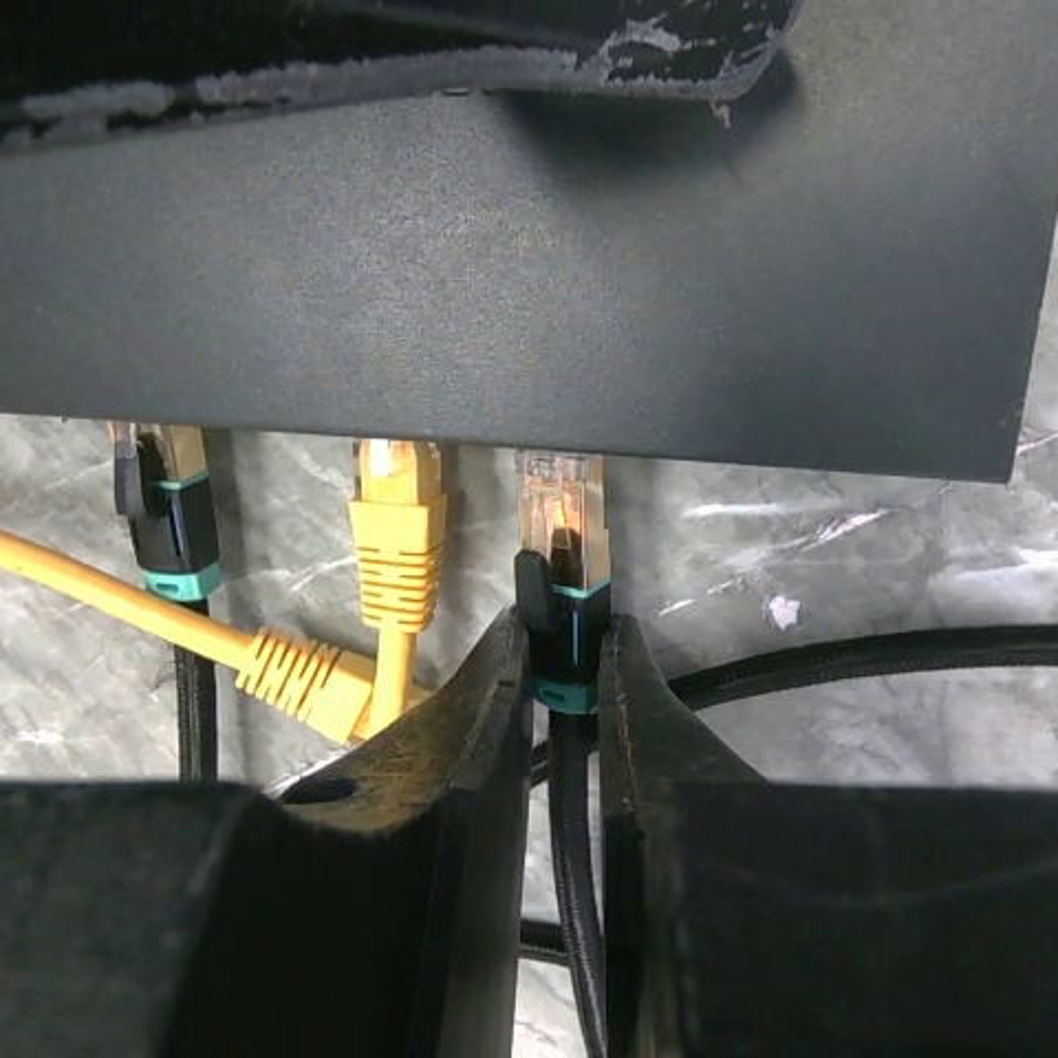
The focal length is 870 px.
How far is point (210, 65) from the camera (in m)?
0.05
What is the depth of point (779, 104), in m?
0.10
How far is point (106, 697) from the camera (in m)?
0.18
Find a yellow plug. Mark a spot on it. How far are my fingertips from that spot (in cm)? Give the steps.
Where the fingertips would meet: pixel (567, 632), depth ~ 14.9 cm
Yellow plug: pixel (397, 508), depth ~ 13.3 cm
Forward = object depth - fingertip depth = 13.3 - 14.9 = -1.6 cm
Right of the fingertips ~ -2.5 cm
Down from the fingertips ~ -2.1 cm
Straight-line distance = sqrt(forward**2 + right**2 + down**2) = sqrt((-1.6)**2 + (-2.5)**2 + (-2.1)**2) = 3.6 cm
